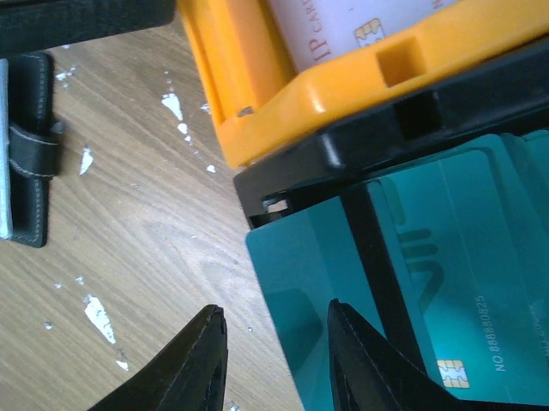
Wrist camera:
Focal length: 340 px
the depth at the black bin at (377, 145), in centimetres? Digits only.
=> 6
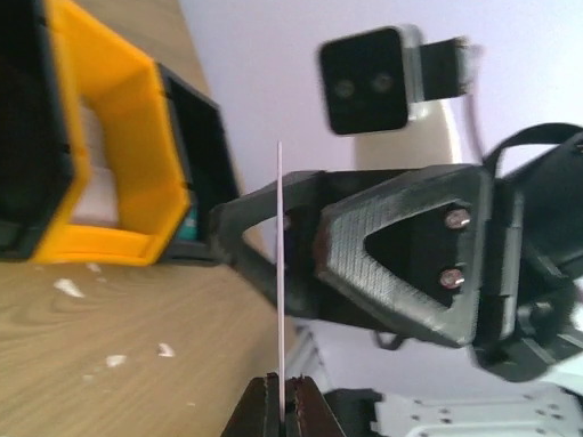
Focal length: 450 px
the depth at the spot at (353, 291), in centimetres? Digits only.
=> 12
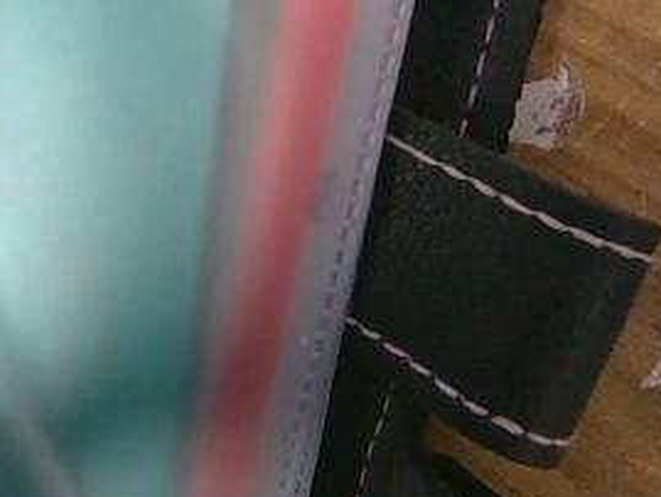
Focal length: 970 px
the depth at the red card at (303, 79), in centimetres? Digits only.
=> 8
